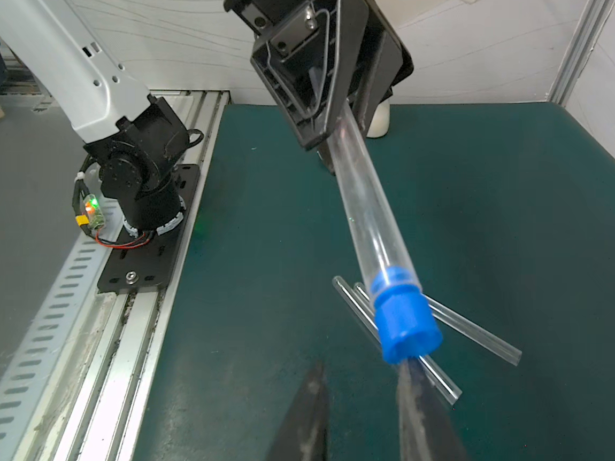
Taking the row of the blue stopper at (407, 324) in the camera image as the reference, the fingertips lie below it.
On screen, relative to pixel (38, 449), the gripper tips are higher.
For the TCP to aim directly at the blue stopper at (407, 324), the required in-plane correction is 1.1 cm to the right and 1.7 cm up.
